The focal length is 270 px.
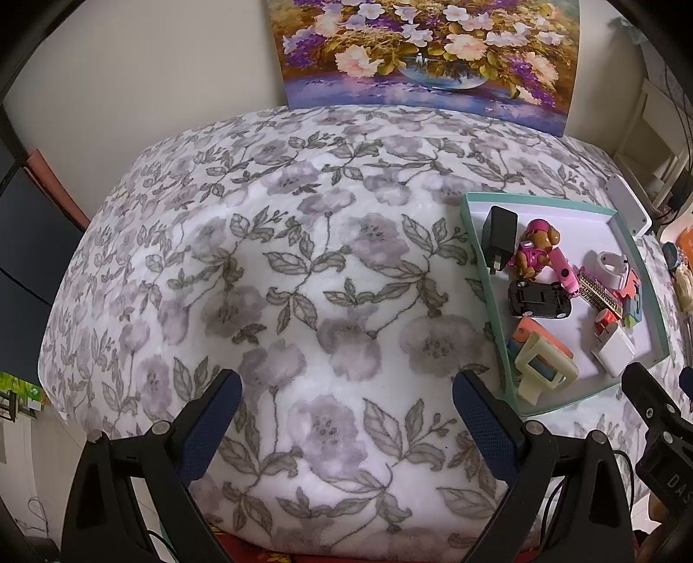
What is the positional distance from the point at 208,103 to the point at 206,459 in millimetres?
713

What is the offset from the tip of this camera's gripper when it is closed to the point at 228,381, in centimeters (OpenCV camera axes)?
(-4.8, 0.0, -3.3)

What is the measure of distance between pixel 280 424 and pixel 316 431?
0.105 feet

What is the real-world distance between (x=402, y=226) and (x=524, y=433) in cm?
24.4

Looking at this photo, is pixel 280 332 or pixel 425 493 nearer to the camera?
pixel 425 493

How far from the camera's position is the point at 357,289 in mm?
250

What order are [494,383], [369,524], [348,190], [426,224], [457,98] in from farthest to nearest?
[457,98], [348,190], [426,224], [494,383], [369,524]

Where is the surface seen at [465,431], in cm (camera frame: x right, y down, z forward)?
(9.9, 11.0, 18.2)

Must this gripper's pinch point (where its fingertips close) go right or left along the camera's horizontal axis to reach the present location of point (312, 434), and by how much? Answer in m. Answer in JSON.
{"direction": "left", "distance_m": 0.027}

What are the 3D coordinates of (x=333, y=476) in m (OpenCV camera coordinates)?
(-0.010, 0.144, 0.179)

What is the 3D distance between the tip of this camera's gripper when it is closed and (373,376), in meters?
0.091

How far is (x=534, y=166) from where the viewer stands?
30.4cm

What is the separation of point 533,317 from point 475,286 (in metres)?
0.066

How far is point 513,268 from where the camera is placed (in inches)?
9.25

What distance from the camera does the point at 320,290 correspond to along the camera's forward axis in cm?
25.4

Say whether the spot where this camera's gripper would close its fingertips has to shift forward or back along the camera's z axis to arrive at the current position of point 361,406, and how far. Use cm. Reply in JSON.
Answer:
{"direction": "forward", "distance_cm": 7.3}

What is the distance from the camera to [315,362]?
0.735ft

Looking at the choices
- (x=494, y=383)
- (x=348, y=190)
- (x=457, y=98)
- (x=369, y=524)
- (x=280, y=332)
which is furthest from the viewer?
(x=457, y=98)

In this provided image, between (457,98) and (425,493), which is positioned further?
(457,98)

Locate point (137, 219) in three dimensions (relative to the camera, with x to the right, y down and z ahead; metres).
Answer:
(-0.378, -0.143, 0.361)

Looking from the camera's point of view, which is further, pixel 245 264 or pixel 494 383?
pixel 245 264

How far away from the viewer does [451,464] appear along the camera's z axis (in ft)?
0.562

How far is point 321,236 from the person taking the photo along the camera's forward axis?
28.2 centimetres

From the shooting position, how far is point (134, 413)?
0.213 meters

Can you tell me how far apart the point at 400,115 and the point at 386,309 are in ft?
1.209

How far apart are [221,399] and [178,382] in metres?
0.192

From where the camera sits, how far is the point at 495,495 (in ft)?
0.494
